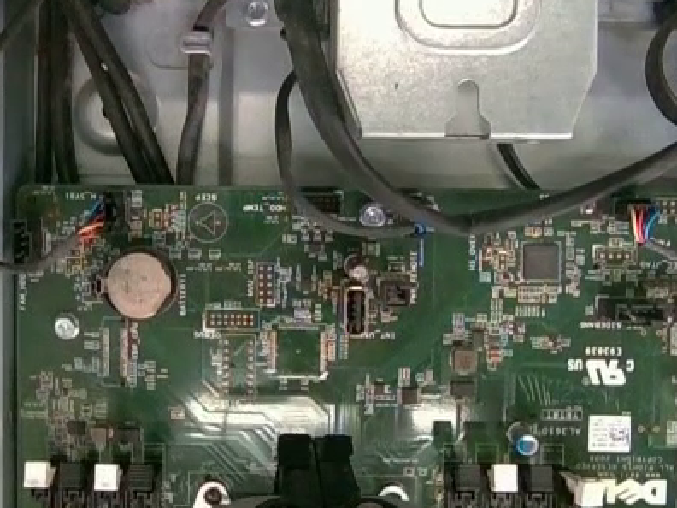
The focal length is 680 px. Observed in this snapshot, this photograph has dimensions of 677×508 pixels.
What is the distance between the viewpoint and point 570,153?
0.738 ft

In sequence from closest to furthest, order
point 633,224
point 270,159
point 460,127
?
point 460,127, point 633,224, point 270,159

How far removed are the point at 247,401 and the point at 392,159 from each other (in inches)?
3.50

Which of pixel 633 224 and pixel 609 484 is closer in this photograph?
pixel 633 224

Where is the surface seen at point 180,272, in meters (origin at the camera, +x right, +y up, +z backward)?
(-0.049, -0.006, -0.207)

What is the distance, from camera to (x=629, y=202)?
0.20 metres

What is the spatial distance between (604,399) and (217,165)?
14.1cm

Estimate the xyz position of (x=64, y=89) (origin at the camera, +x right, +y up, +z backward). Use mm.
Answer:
(-90, 54, -212)

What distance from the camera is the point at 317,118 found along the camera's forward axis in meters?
0.14

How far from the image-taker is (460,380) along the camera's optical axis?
0.22m

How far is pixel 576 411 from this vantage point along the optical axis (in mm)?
219

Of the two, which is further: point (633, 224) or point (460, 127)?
point (633, 224)

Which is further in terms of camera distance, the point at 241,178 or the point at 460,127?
the point at 241,178

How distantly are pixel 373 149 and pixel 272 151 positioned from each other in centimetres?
3.3

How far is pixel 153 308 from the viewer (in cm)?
20.1

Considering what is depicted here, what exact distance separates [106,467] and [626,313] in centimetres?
16.1

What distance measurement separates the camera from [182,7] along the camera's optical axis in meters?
0.21

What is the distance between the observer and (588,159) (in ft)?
0.74

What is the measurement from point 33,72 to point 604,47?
18.6 centimetres

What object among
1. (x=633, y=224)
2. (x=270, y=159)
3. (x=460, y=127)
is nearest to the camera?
(x=460, y=127)

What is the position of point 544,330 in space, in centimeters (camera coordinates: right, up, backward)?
(6.3, -2.3, -21.6)

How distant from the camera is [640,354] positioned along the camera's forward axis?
219 mm
